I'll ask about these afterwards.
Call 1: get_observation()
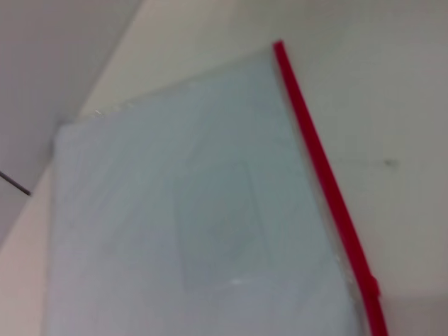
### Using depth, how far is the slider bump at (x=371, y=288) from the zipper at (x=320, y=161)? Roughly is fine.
9 centimetres

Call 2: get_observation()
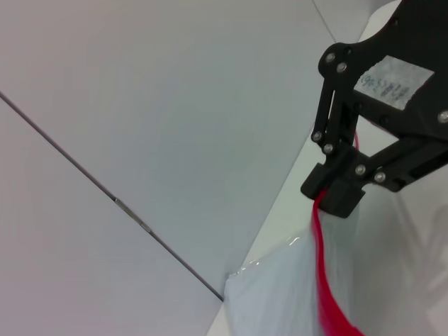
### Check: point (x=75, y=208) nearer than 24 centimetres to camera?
nope

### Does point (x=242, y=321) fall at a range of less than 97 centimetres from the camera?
yep

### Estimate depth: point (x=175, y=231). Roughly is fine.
40 centimetres

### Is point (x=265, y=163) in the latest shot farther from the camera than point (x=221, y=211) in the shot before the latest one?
yep

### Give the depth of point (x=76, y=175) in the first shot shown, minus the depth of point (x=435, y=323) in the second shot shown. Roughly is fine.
9 centimetres

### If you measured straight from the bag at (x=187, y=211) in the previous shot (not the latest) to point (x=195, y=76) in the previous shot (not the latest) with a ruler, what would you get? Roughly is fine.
14 centimetres

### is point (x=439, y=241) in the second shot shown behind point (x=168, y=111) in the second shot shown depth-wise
nope

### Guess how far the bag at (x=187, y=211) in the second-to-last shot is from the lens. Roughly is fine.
32 centimetres

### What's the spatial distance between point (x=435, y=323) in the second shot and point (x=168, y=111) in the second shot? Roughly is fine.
27 centimetres

